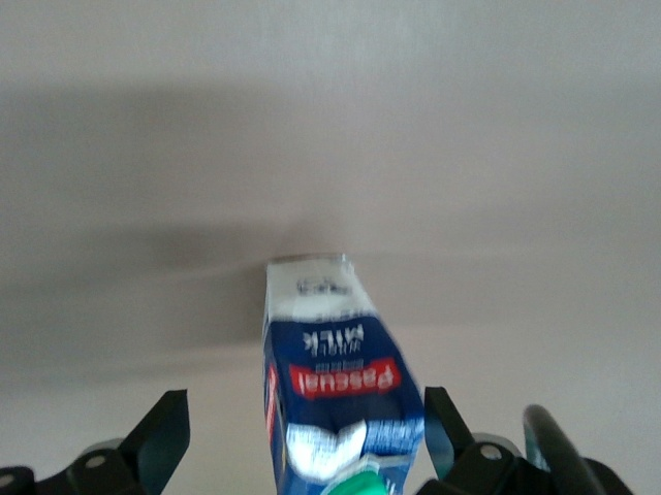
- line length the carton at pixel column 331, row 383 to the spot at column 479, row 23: 27.4 cm.
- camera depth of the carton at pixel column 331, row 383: 19.3 cm.
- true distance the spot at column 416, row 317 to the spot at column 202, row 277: 20.4 cm.
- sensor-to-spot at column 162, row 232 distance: 31.6 cm.
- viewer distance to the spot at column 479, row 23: 29.1 cm.
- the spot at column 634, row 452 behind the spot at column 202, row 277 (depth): 21.8 cm.
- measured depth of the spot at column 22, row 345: 33.5 cm.
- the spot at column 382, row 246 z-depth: 35.4 cm.
